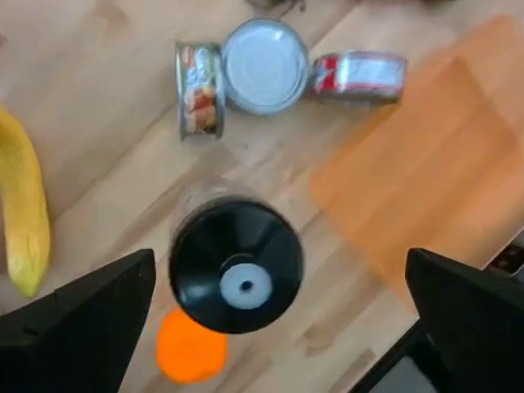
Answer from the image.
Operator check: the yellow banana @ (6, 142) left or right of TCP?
Left
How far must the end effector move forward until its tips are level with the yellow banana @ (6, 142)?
19.8 centimetres
